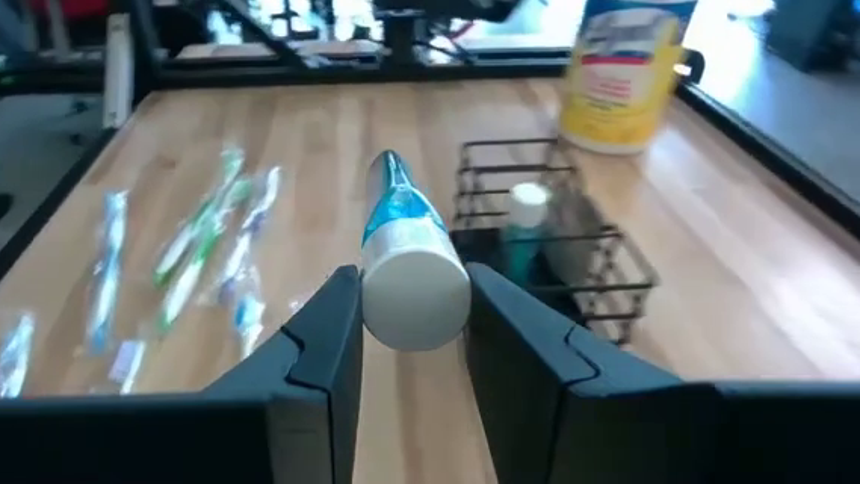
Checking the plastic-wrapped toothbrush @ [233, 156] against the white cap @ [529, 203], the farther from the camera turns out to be the plastic-wrapped toothbrush.
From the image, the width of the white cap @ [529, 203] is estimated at 2.3cm.
